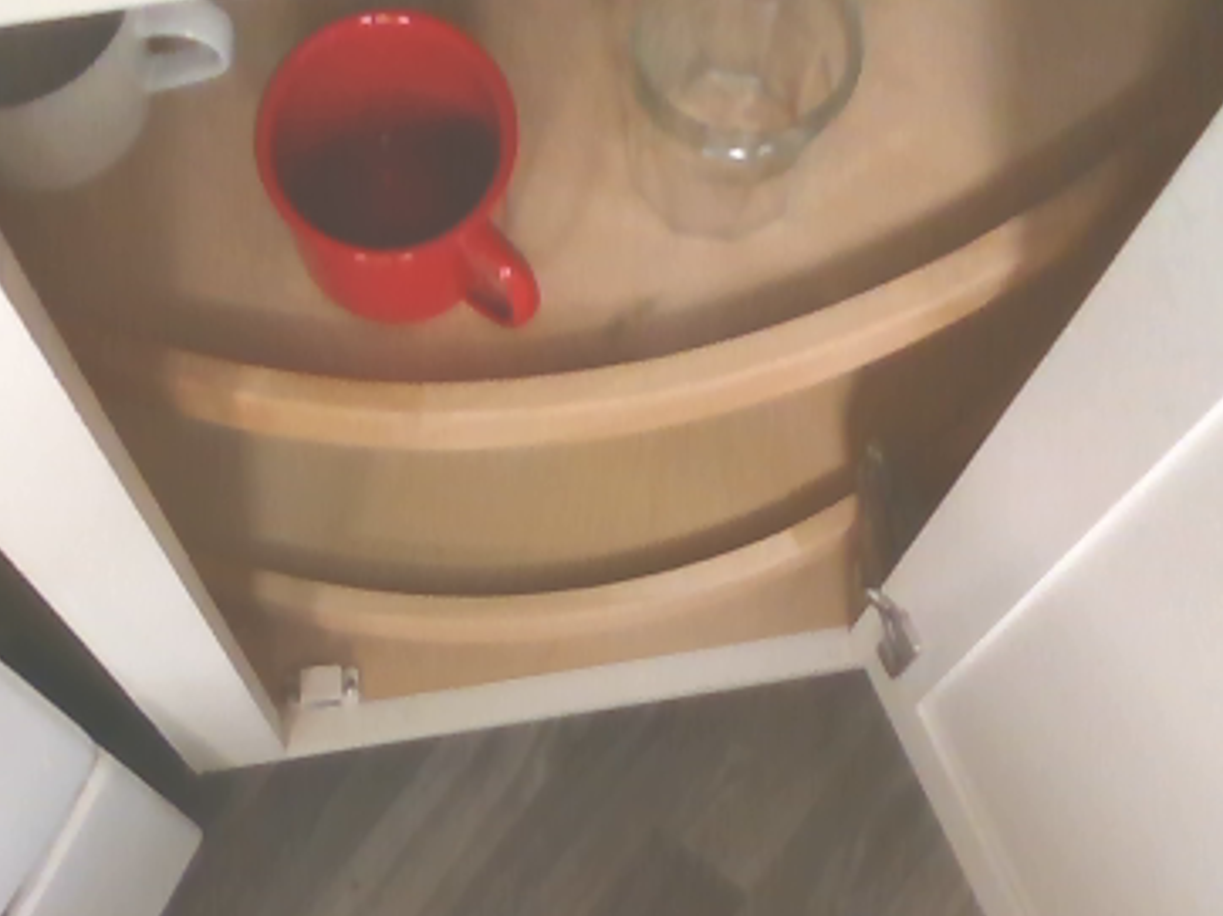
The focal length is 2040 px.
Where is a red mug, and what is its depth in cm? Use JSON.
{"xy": [383, 140], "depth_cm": 77.1}
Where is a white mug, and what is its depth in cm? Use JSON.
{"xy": [55, 140], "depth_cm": 73.4}
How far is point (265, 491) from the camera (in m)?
1.07
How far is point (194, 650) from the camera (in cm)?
84.9
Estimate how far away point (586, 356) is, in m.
0.76
